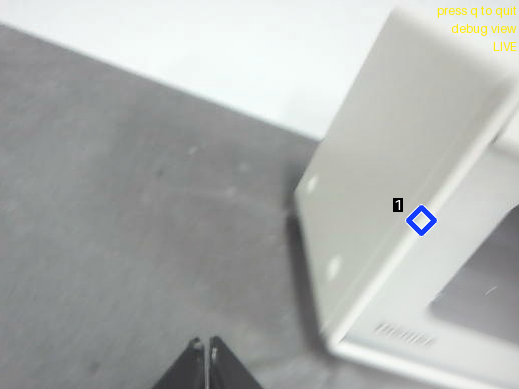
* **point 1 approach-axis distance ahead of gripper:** 122 millimeters
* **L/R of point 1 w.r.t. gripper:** right
